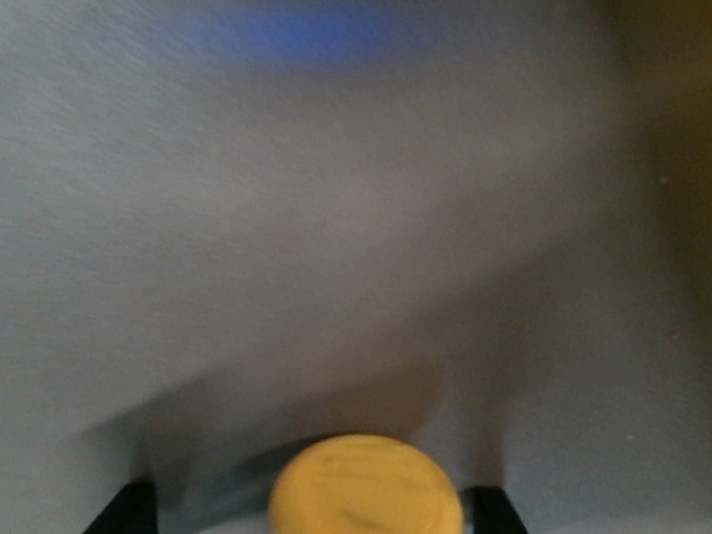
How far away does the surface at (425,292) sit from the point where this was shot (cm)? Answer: 12 centimetres
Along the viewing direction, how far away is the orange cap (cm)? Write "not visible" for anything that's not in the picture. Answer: 12 centimetres
